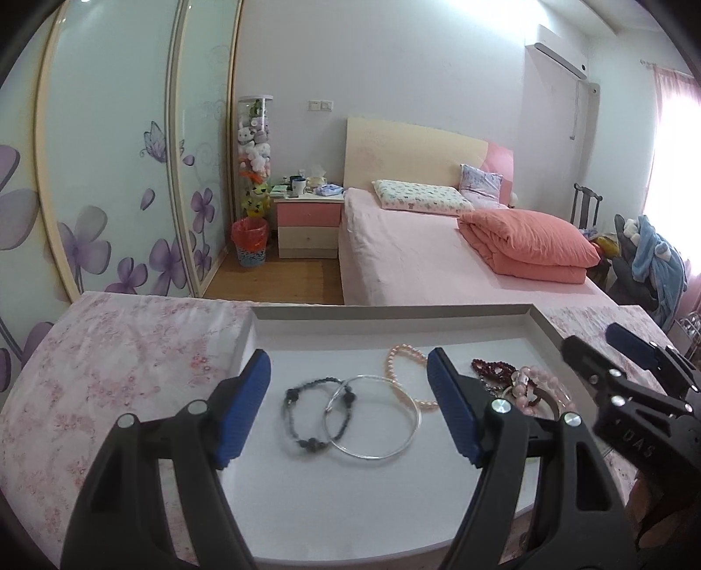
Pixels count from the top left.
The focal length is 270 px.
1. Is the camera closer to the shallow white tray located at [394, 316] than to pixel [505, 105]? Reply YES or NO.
YES
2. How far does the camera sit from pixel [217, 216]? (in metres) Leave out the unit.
1.66
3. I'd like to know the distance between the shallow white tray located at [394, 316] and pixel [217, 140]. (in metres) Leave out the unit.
1.81
